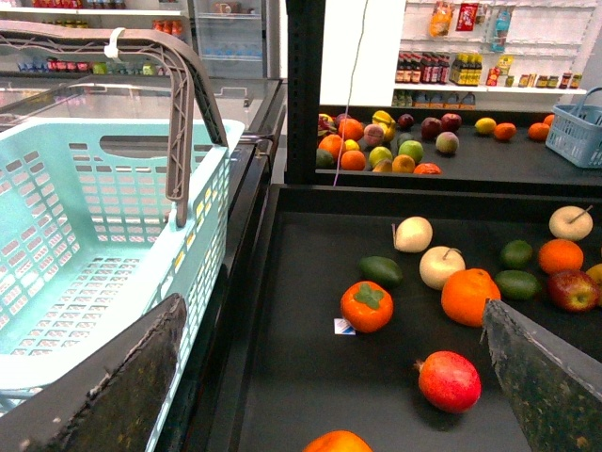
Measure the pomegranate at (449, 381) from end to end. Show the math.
Real size ≈ 7.6 cm
Edge pixels: (423, 394), (475, 369)
Size in the image = √((475 - 423)² + (394 - 369)²) = 58 px
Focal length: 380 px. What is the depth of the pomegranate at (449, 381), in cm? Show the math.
Distance = focal length · real size / size in the image = 380 · 7.6 / 58 = 49.8 cm
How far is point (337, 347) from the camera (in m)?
0.602
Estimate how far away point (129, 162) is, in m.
0.491
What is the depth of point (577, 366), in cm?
7.3
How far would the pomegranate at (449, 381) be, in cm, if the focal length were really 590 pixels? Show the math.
Distance = focal length · real size / size in the image = 590 · 7.6 / 58 = 77.3 cm
